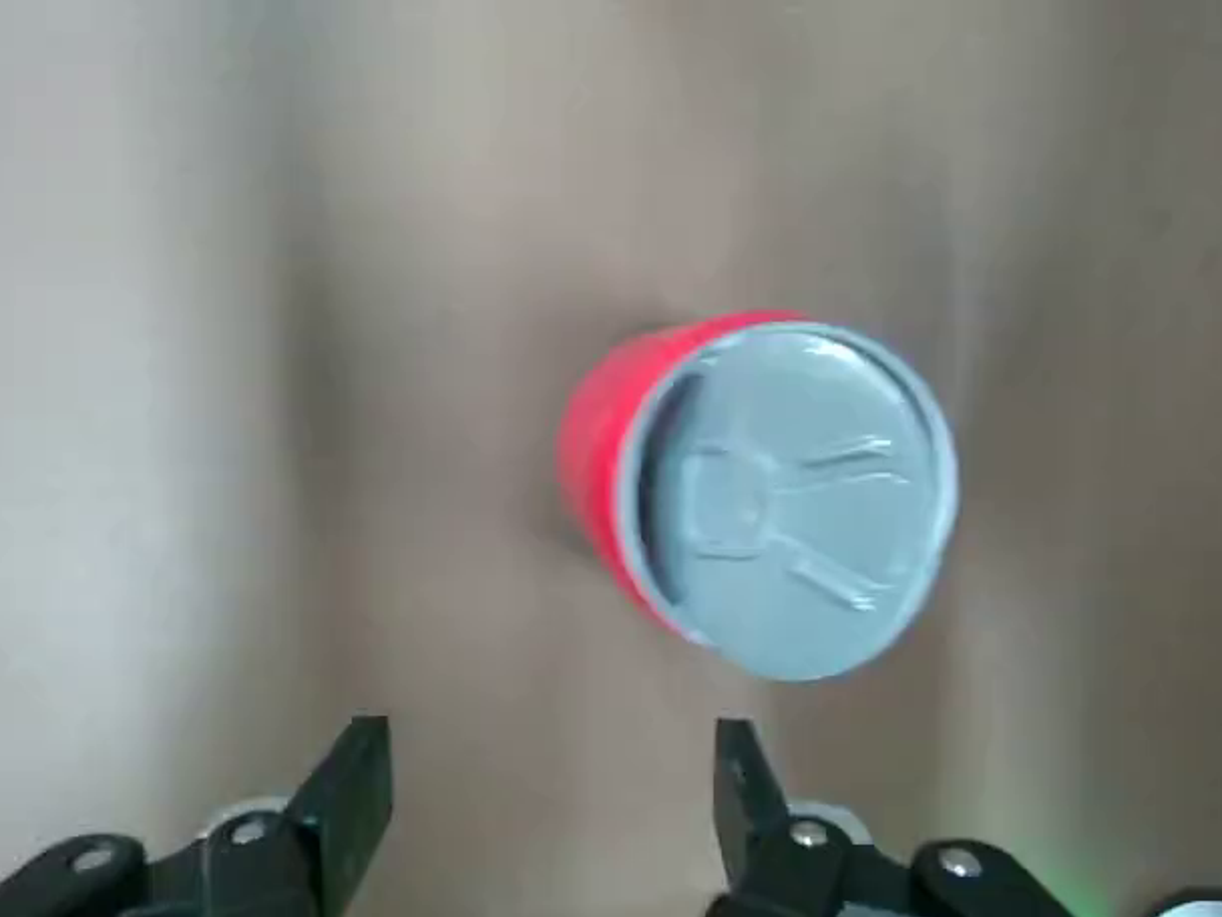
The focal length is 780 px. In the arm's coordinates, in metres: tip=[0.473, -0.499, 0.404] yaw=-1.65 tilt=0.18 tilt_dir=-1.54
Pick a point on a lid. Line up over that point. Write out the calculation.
Lid: at (800, 491)
Going straight down, the gripper lands at: (494, 503)
Offset right in the picture: about 0.140 m
Offset up in the picture: about 0.027 m
Picture right, in the arm's axes = (cos(yaw), sin(yaw)) = (cos(-1.65), sin(-1.65)) = (-0.079, -0.997)
Picture up, in the arm's axes = (-sin(yaw), cos(yaw)) = (0.997, -0.079)
Move = offset right * picture right + offset up * picture up = 0.140 * (-0.079, -0.997) + 0.027 * (0.997, -0.079) = (0.016, -0.142) m
Target = tip + move = (0.473, -0.499) + (0.016, -0.142) = (0.489, -0.641) m
Distance to move = sqrt(0.016^2 + (-0.142)^2) = 0.143 m
Lined up before moving (within 0.02 m)? 0.143 >= 0.02, so no
